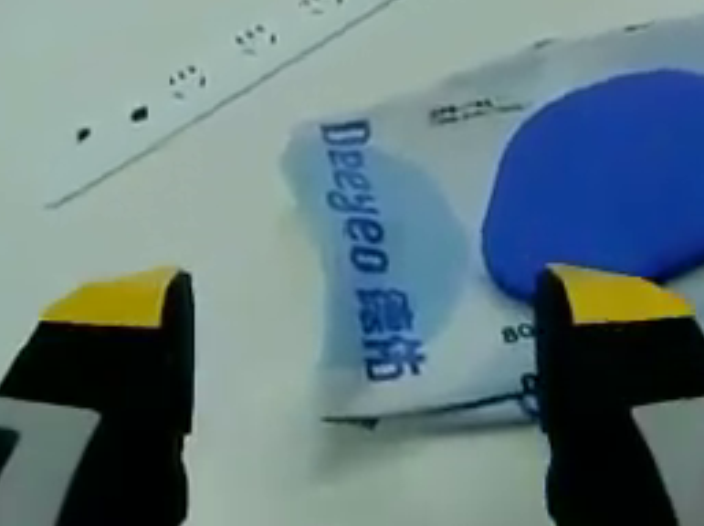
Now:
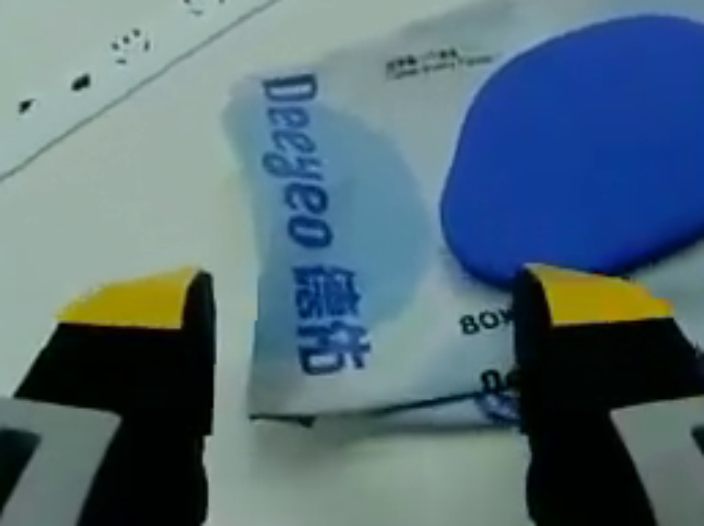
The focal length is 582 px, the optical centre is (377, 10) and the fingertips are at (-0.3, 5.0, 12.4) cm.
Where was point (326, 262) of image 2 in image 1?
[384, 285]
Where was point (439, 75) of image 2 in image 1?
[476, 121]
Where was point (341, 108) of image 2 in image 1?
[394, 152]
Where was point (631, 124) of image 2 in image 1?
[644, 166]
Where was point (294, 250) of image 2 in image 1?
[356, 275]
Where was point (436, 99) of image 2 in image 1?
[474, 143]
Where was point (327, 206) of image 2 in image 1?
[383, 237]
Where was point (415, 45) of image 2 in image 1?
[455, 95]
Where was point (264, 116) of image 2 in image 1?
[325, 158]
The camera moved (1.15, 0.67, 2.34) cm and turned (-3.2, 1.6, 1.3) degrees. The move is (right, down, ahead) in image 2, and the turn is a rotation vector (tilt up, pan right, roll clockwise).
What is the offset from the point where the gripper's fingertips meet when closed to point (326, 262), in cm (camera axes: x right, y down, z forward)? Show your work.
In image 1: (384, 285)
Lens distortion: too large to triangulate
Estimated depth: about 13.0 cm
Right of the camera: about -1.2 cm
Down from the camera: about 6.1 cm
From the fingertips = (right, down, depth) - fingertips = (-1.2, 6.1, 13.0) - (-0.3, 5.0, 12.4) = (-0.9, 1.1, 0.6) cm
Is that point where the fingertips would close? maybe
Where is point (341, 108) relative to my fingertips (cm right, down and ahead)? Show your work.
In image 1: (394, 152)
Lens distortion: small
Corrected for the turn = (394, 152) rotated by (3.2, -1.6, -1.3) degrees = (380, 118)
Disparity in x = 380 - 341 = 39 px
Pixels from centre = 380 - 377 = 3 px
Depth = (focal length * move right - pixels from centre * move ahead) / disparity = (582 * 1.15 - 3 * 2.34) / 39 = (669.3 - 7.02) / 39 = 662.28 / 39 = 17.0 cm
Right of the camera = (x - centre x) * depth / focal length = (341 - 377) * 17.0 / 582 = -1.1 cm
Down from the camera = (y - centre y) * depth / focal length = (108 - 10) * 17.0 / 582 = 2.9 cm
From the fingertips = (right, down, depth) - fingertips = (-1.1, 2.9, 17.0) - (-0.3, 5.0, 12.4) = (-0.8, -2.1, 4.6) cm
Is that point where the fingertips would close? no
